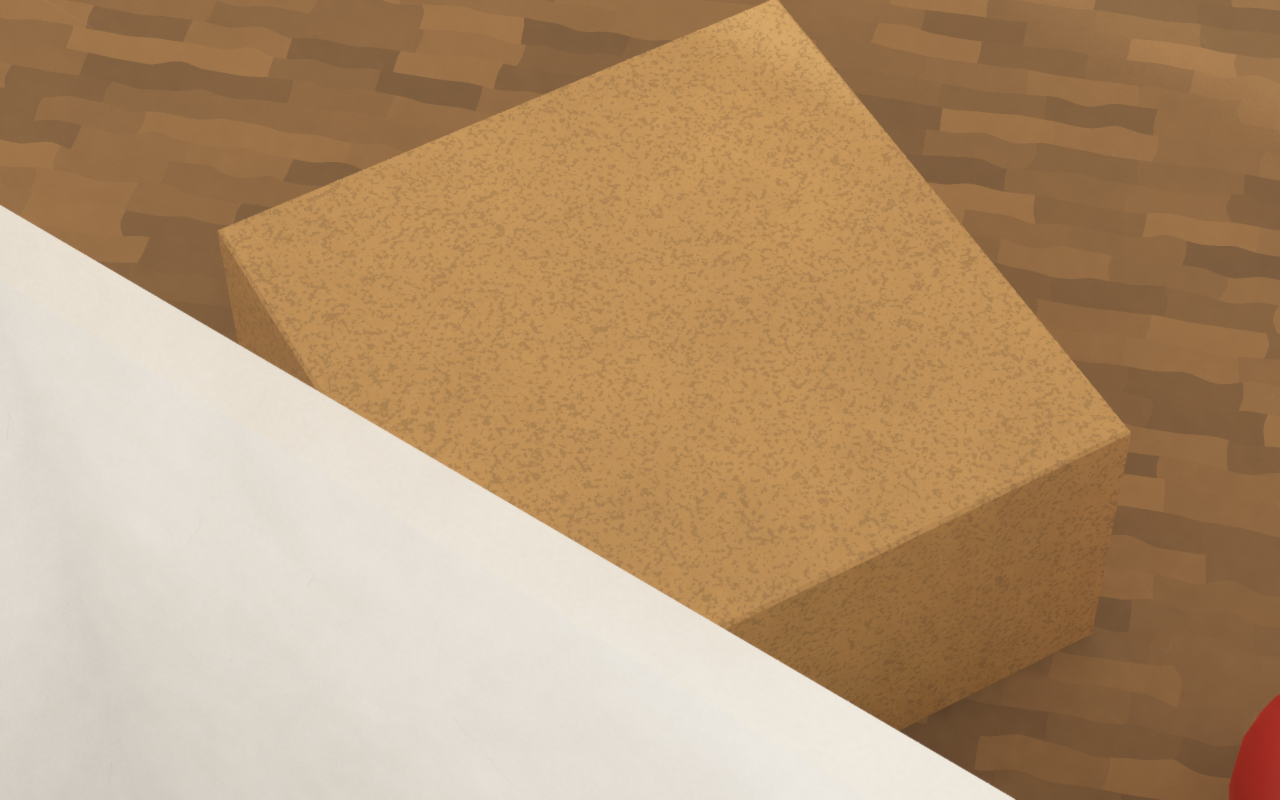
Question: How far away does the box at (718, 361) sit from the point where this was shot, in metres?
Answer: 0.657 m.

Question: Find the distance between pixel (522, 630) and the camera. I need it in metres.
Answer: 0.463 m.

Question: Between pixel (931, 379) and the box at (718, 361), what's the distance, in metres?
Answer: 0.045 m.

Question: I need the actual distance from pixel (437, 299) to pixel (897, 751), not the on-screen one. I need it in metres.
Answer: 0.254 m.

